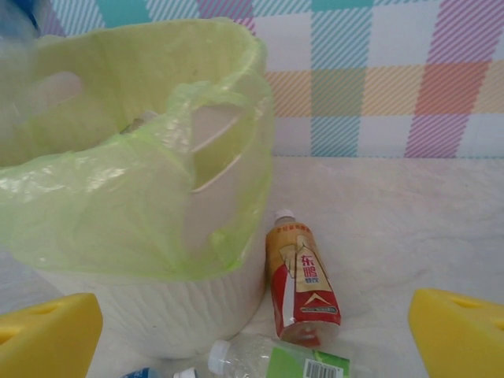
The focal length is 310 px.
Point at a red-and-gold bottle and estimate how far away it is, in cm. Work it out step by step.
Pixel: (303, 287)
Endpoints: (268, 283), (326, 273)
Size in the image = sqrt((326 - 268)^2 + (283 - 273)^2) = 59 px
Actual size: about 6.8 cm
Distance from the camera = focal length * actual size / size in the image = 310 * 6.8 / 59 = 35.7 cm
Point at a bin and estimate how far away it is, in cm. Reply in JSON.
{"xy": [157, 307], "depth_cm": 25.9}
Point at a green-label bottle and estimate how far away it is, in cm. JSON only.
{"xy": [276, 361], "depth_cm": 29.2}
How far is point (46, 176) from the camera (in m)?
0.138
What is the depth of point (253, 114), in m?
0.207
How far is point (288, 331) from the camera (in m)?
0.318
